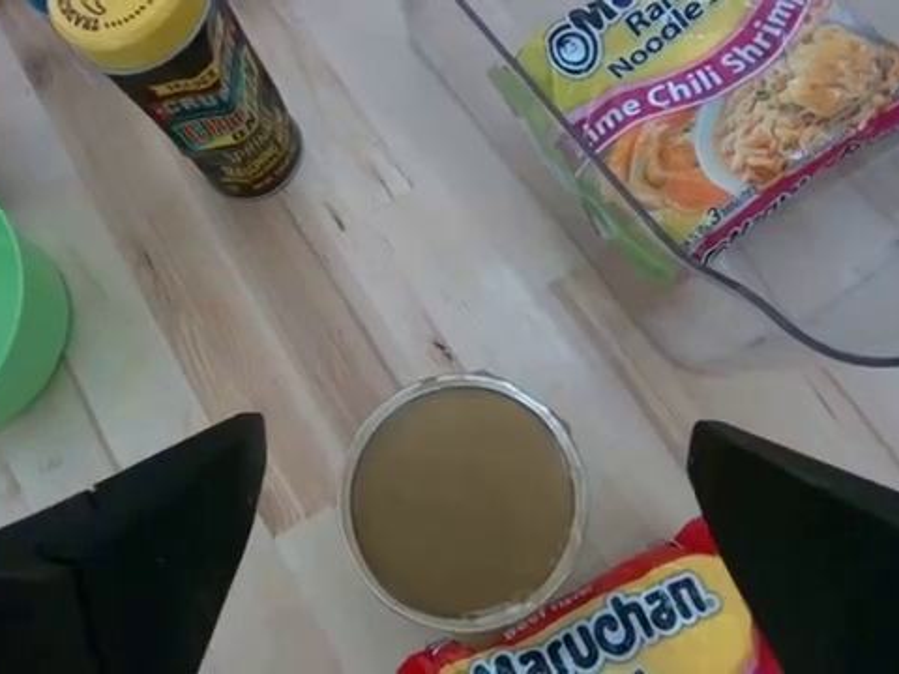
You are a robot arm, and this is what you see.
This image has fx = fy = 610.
1. Need the left-right offset of the tan lid near (463, 497) wrt the fingertips. Answer in cm. Use signs: + is right.
-0.2
2. Looking at the gripper, is the red Maruchan noodle packet near (613, 628) off to its left or its right?
right
3. Robot, how far forward along the gripper's pointing direction is the tan lid near (463, 497) from your fingertips? Answer in cm.
2.4
